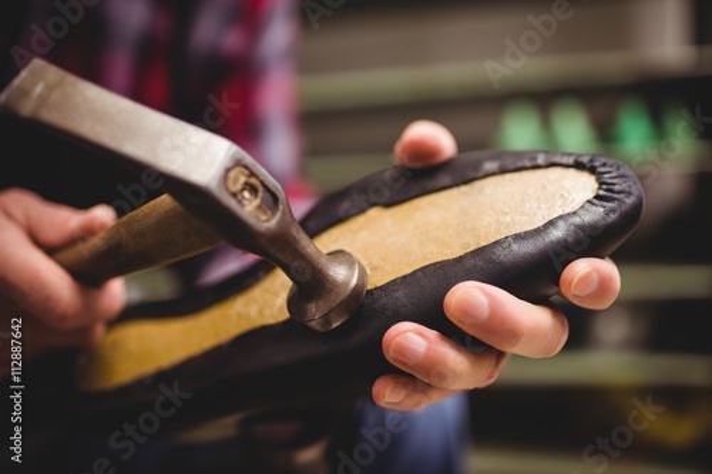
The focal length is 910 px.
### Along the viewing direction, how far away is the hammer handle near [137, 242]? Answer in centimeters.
around 36.3cm

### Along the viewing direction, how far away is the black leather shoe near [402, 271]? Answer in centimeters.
around 38.4cm

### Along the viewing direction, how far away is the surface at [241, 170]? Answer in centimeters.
around 31.0cm

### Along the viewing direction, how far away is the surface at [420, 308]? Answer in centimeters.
around 36.7cm

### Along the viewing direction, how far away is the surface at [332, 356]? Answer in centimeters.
around 37.5cm

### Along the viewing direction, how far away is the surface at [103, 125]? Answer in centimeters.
around 29.9cm

